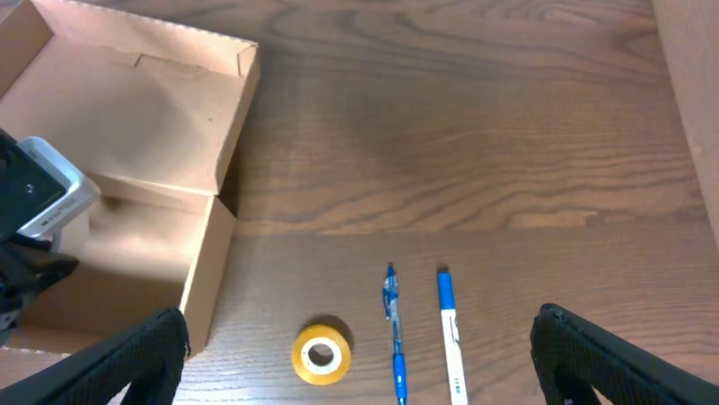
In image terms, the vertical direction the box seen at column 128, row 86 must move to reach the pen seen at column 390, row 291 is down.
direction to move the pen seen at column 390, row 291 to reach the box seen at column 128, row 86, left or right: left
